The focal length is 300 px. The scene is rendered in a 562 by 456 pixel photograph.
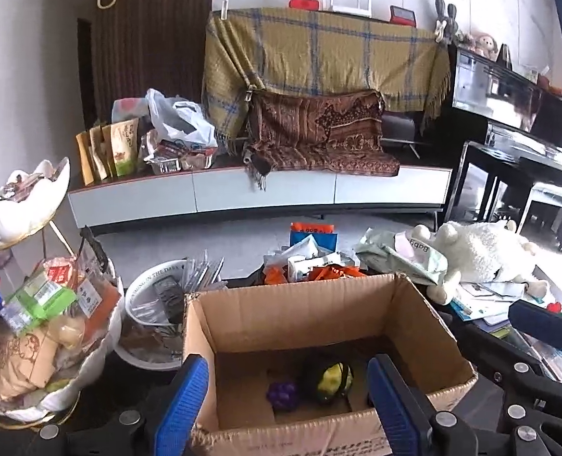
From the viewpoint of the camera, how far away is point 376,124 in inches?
58.06

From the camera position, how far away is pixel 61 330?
0.851 ft

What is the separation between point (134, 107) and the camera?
4.456ft

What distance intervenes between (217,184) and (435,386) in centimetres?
121.0

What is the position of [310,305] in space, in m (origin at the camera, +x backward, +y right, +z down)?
(-0.296, 0.030, 0.079)

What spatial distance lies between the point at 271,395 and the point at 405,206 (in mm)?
1378

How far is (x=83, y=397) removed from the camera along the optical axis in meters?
0.302

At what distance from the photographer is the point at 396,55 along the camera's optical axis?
1292mm

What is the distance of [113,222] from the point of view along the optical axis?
51.46 inches

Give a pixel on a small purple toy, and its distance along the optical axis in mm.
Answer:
[281,395], 299 mm

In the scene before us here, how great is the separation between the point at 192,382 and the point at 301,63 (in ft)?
4.875

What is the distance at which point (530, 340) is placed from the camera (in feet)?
1.108

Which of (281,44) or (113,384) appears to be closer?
(113,384)

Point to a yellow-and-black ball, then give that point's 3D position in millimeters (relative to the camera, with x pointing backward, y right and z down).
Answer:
(331, 379), at (-297, 57, 167)

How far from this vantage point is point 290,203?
1395mm

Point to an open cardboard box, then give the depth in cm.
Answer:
(325,313), 30.1 cm

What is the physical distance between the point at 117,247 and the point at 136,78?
0.940 m

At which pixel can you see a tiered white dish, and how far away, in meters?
(45, 371), 0.217 meters

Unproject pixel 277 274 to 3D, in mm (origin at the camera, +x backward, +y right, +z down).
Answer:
(-418, -5, 66)

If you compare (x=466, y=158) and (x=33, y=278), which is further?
(x=466, y=158)

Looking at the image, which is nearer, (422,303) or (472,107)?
(422,303)

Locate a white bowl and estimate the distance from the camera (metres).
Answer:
[152,304], 0.389 metres
